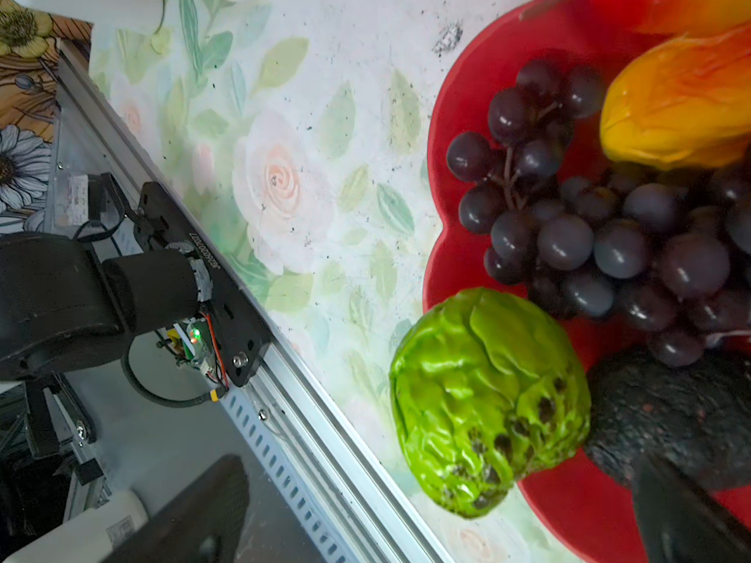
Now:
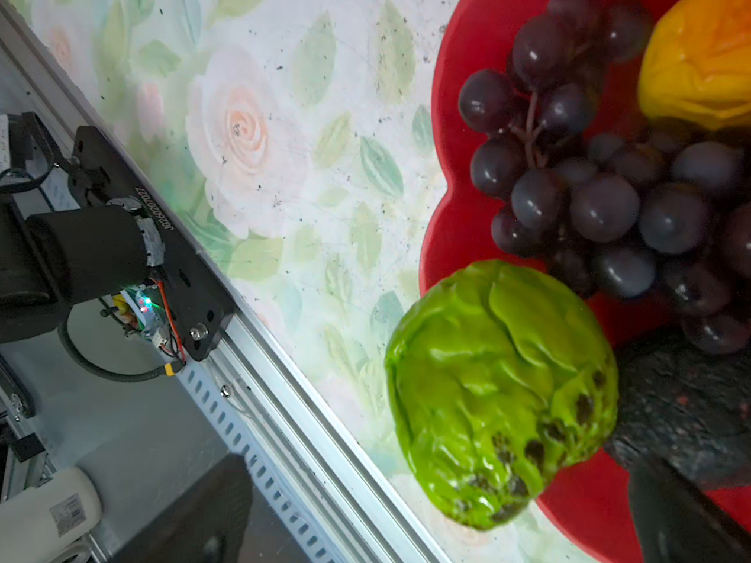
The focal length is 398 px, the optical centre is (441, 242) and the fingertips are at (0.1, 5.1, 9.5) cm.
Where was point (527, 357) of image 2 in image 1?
[498, 366]
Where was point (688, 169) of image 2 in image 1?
[636, 207]
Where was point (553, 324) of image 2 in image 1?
[521, 339]
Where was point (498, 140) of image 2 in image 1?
[481, 187]
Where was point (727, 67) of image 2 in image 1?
[659, 123]
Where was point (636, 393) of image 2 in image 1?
[609, 403]
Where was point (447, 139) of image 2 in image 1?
[440, 187]
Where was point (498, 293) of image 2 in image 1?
[477, 314]
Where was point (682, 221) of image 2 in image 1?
[626, 251]
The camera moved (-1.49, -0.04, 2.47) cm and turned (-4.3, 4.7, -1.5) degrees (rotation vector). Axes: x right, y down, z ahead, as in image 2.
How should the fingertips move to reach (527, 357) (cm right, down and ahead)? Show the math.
Match in image 1: (498, 366)
Lens distortion: small
Without the rotation = (498, 366) rotated by (4.3, -4.7, 1.5) degrees = (461, 334)
Disparity in x = 461 - 527 = -66 px
Pixels from centre = 461 - 441 = 20 px
Depth = (focal length · move right - pixels from centre · move ahead) / disparity = (398 · (-1.49) - 20 · 2.47) / (-66) = (-593.02 - 49.4) / (-66) = -642.42 / (-66) = 9.7 cm
Right of the camera ≈ 2.1 cm
Down from the camera ≈ 2.6 cm
Offset = (right, down, depth) - fingertips = (2.1, 2.6, 9.7) - (0.1, 5.1, 9.5) = (2.0, -2.5, 0.2) cm
Would the fingertips close on that exact spot? no
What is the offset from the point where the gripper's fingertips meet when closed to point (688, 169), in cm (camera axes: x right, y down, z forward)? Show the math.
Match in image 1: (636, 207)
Lens distortion: small
Without the rotation = (636, 207) rotated by (4.3, -4.7, 1.5) degrees = (600, 183)
Disparity in x = 600 - 688 = -88 px
Pixels from centre = 600 - 441 = 159 px
Depth = (focal length · move right - pixels from centre · move ahead) / disparity = (398 · (-1.49) - 159 · 2.47) / (-88) = (-593.02 - 392.73) / (-88) = -985.75 / (-88) = 11.2 cm
Right of the camera ≈ 7.0 cm
Down from the camera ≈ -1.9 cm
Offset = (right, down, depth) - fingertips = (7.0, -1.9, 11.2) - (0.1, 5.1, 9.5) = (6.9, -7.0, 1.7) cm
Would the fingertips close on that exact spot? no
